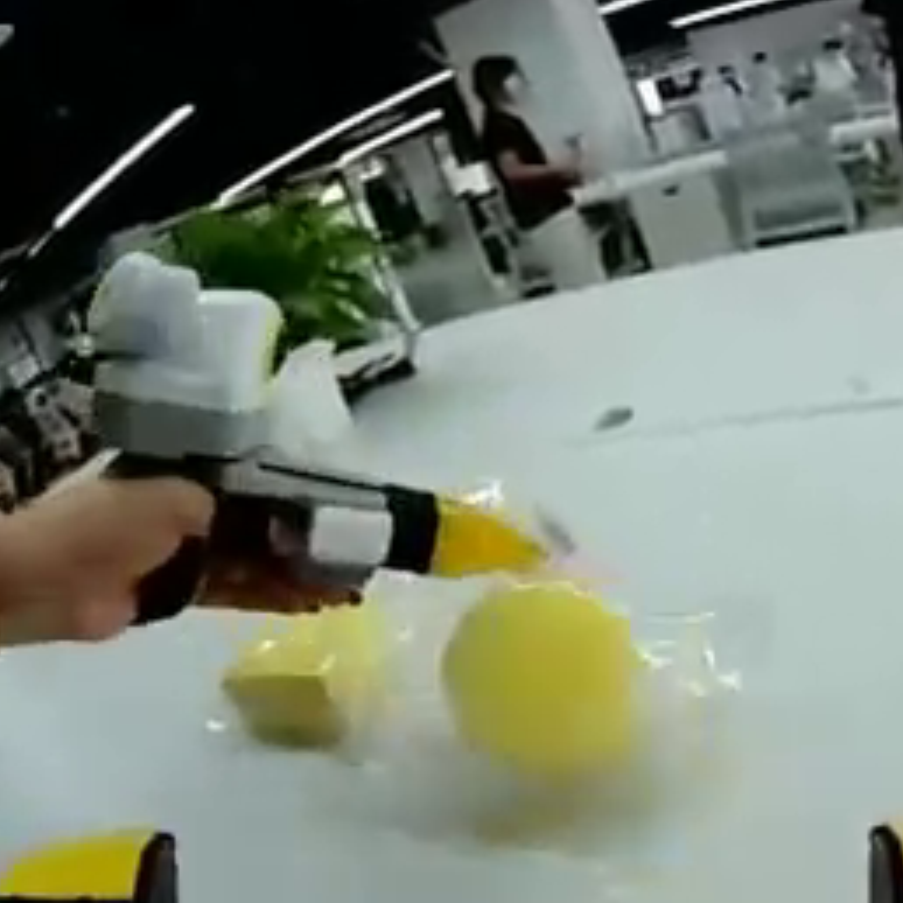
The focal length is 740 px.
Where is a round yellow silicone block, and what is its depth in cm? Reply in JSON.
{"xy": [537, 666], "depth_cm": 26.9}
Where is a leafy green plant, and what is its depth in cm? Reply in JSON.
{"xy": [288, 250], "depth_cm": 78.3}
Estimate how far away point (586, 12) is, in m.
4.703
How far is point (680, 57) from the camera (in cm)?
497.0
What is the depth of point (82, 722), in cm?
48.8
